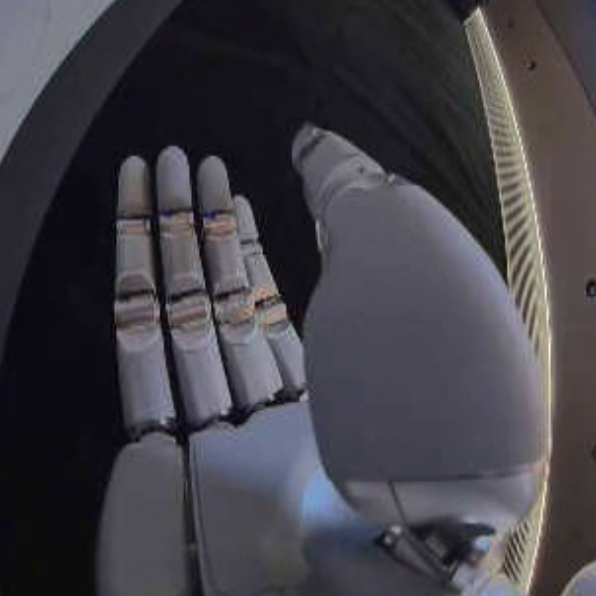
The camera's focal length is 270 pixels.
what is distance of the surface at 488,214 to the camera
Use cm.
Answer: Close to 133.4cm.
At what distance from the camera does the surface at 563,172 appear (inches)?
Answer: It's 40.9in away.
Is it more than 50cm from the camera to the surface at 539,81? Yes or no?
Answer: Yes
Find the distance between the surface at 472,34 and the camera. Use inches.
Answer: It's about 67.3in away.
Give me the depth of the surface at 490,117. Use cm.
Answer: Close to 157.1cm.
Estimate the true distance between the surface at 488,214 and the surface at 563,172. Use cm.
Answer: About 58.2cm apart.
